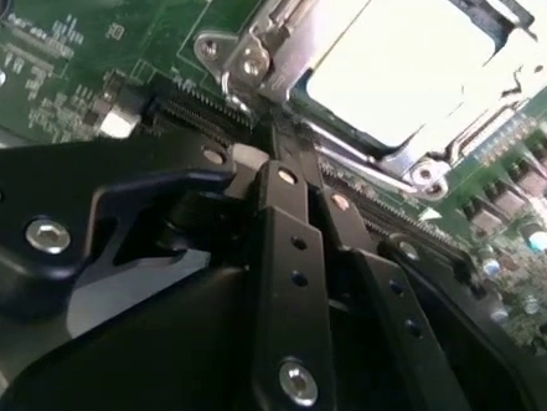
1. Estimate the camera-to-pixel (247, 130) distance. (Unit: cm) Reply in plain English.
Roughly 16.0 cm from the viewpoint.
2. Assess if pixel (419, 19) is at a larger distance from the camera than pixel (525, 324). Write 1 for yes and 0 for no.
0
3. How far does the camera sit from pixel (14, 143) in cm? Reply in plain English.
Close to 16.0 cm.
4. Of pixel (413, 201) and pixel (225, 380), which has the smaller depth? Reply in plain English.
That's pixel (225, 380).
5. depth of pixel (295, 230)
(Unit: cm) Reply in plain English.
That's 9.7 cm.
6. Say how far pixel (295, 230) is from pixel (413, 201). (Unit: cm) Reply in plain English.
roughly 9.8 cm
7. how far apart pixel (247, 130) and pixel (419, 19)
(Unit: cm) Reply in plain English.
Around 6.2 cm, point to point.
